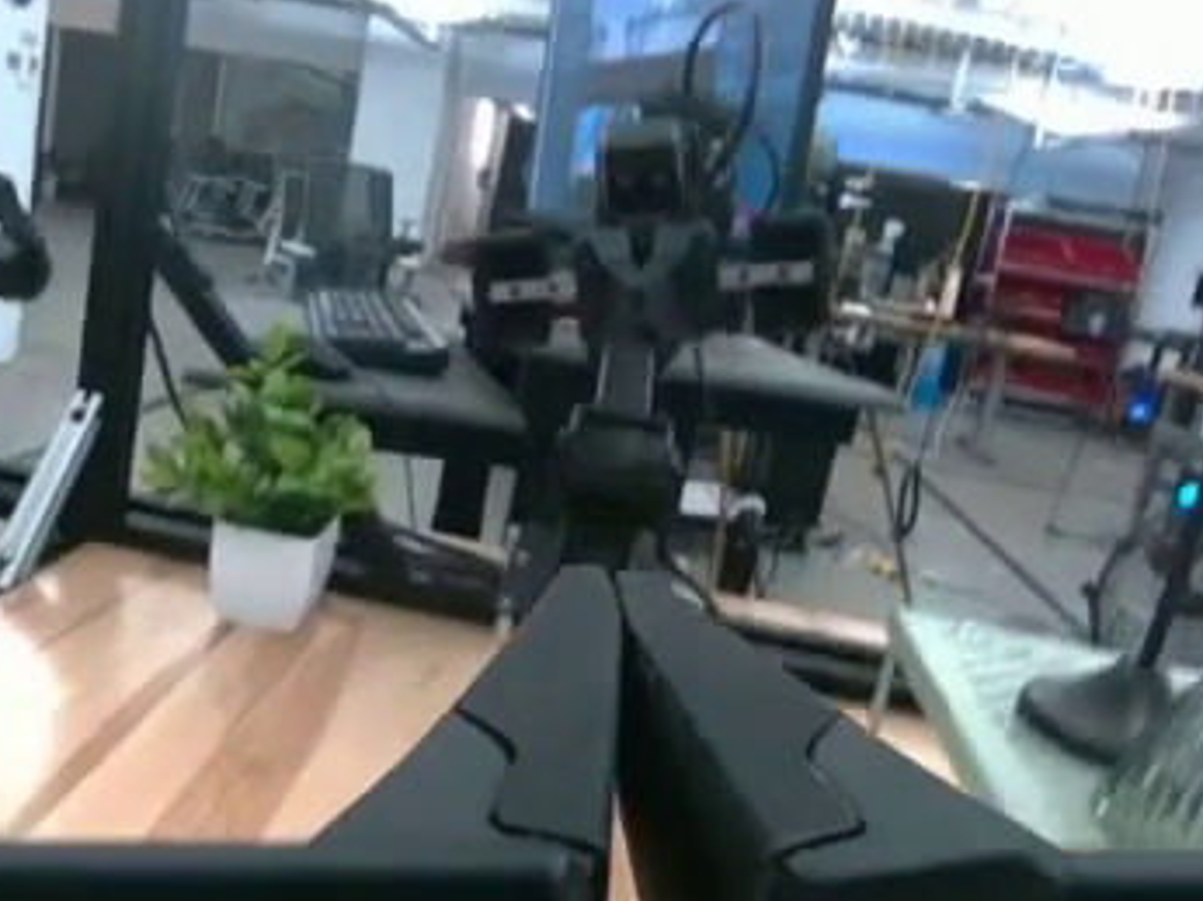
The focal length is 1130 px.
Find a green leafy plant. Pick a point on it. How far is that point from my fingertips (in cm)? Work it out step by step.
Where the fingertips would meet: at (619, 616), depth ≈ 10.9 cm
Green leafy plant: at (269, 457), depth ≈ 67.1 cm
Ahead = object depth - fingertip depth = 67.1 - 10.9 = 56.2 cm
Right of the fingertips ≈ -15.3 cm
Down from the fingertips ≈ 0.2 cm
Straight-line distance = √(ahead² + right² + down²) = √(56.2² + (-15.3)² + 0.2²) = 58.2 cm
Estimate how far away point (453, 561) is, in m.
0.849
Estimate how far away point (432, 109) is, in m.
4.469
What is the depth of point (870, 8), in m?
4.434
